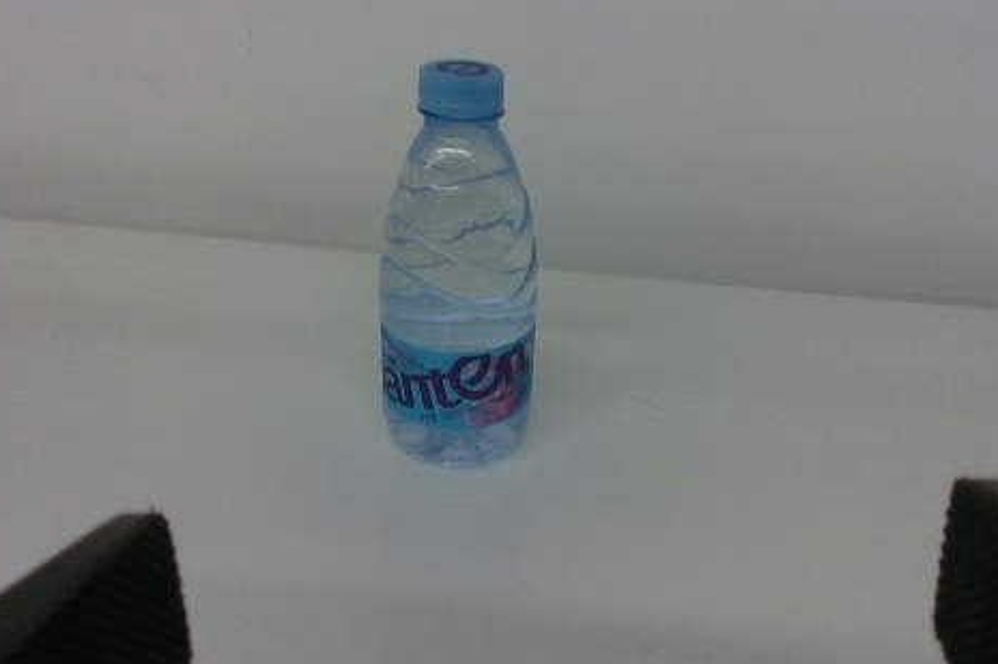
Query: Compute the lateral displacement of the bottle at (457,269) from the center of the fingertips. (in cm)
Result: left by 3.2
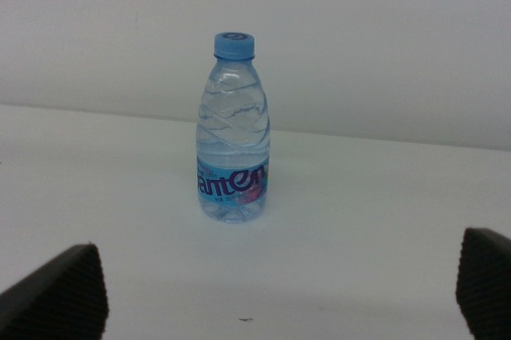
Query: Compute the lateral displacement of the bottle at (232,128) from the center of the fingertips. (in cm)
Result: left by 3.2
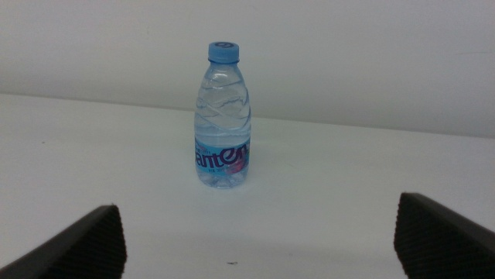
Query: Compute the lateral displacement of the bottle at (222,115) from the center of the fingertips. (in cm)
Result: left by 3.2
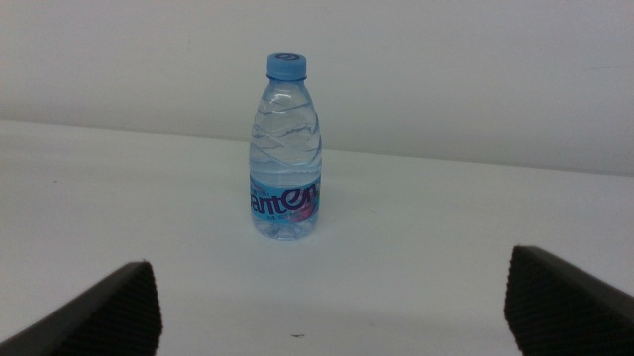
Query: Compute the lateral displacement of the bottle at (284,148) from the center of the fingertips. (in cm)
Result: left by 3.2
